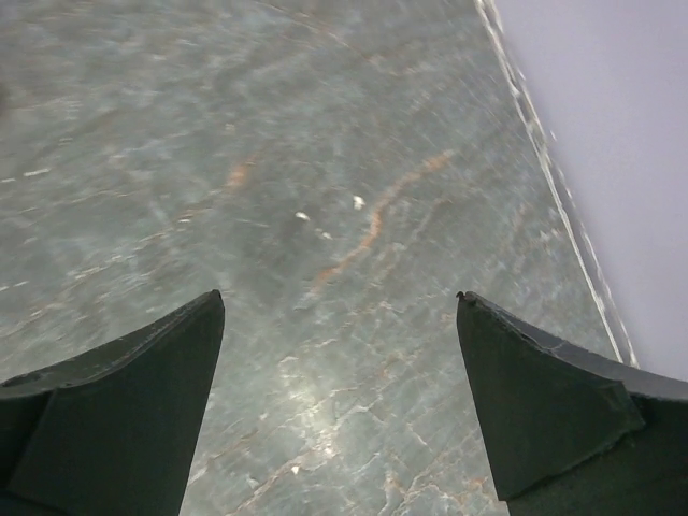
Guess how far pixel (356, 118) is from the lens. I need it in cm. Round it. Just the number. 34
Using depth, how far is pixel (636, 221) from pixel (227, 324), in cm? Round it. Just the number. 37
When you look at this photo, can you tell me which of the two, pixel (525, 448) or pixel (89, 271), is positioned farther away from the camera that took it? pixel (89, 271)
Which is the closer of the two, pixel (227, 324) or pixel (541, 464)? pixel (541, 464)
